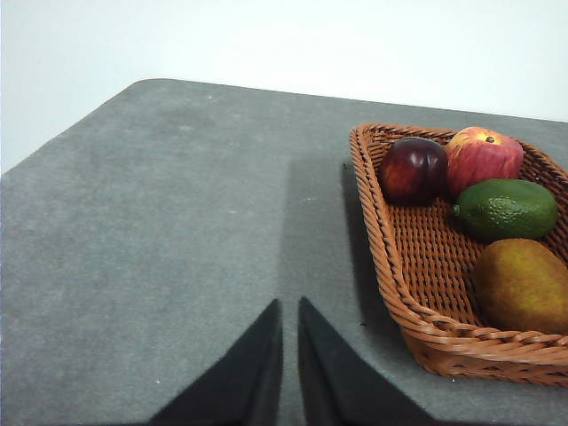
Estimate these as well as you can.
The camera is separated from pixel (192, 47) by 26 in.
In the comparison between pixel (334, 73) and pixel (345, 398), the closer to the camera is pixel (345, 398).
Comparing pixel (316, 257) and pixel (347, 377), the more distant object is pixel (316, 257).
The estimated depth of pixel (459, 377) from the camera is 10 in.
Measured in 3D, the distance from pixel (334, 73) to pixel (347, 377) is 26 in.
The Euclidean distance from pixel (316, 257) to pixel (526, 385) measures 6 in.
From the lens, pixel (526, 385) is about 10 in away.
